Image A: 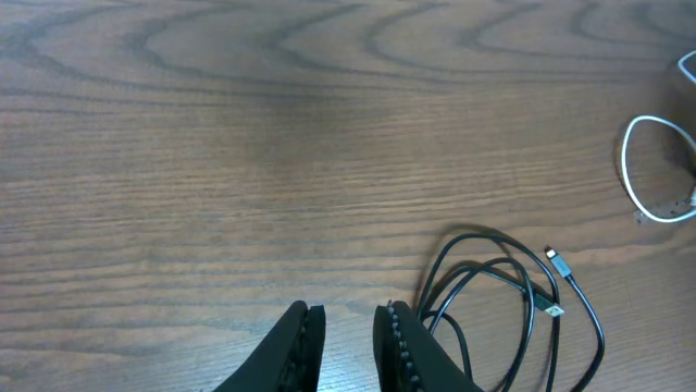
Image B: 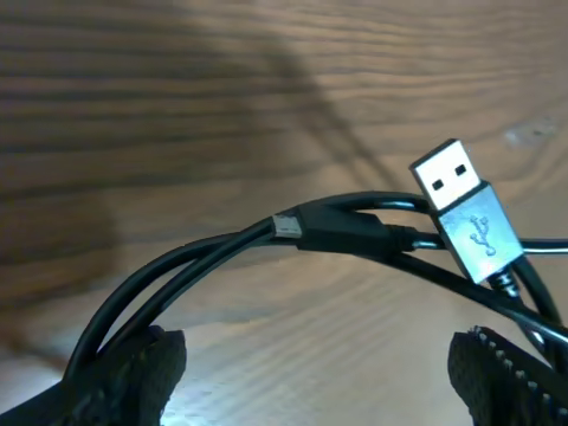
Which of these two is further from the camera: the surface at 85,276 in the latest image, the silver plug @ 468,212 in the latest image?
The surface at 85,276 in the latest image.

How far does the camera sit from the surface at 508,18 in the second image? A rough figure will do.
251 millimeters.

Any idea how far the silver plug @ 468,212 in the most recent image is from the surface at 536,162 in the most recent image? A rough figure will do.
247 millimeters.

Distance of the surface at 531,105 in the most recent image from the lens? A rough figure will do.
270 millimeters.

